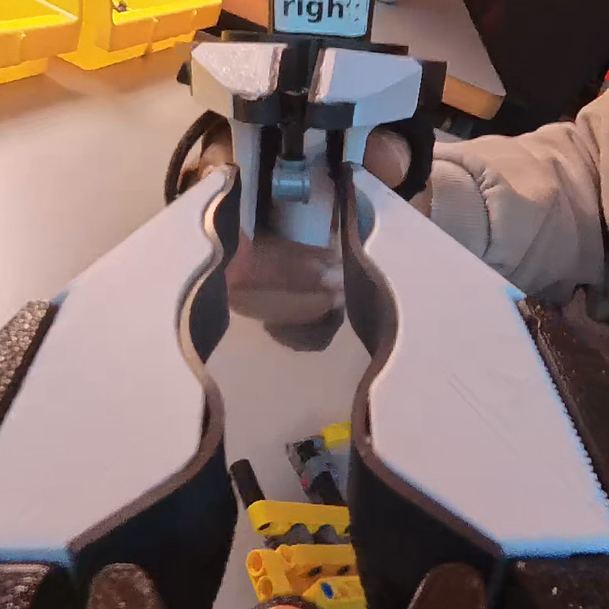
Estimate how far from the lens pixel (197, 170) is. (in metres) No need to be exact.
Relative to the camera, pixel (197, 170) sits at a depth of 0.20 m.
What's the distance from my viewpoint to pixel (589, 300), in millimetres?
Looking through the camera, pixel (589, 300) is about 448 mm away.
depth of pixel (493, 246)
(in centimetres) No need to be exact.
Pixel (493, 246) is at a depth of 38 cm.
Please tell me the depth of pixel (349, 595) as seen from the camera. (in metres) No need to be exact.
Looking through the camera, pixel (349, 595) is about 0.20 m away.
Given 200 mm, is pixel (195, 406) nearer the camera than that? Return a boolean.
true
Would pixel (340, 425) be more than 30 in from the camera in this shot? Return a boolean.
false
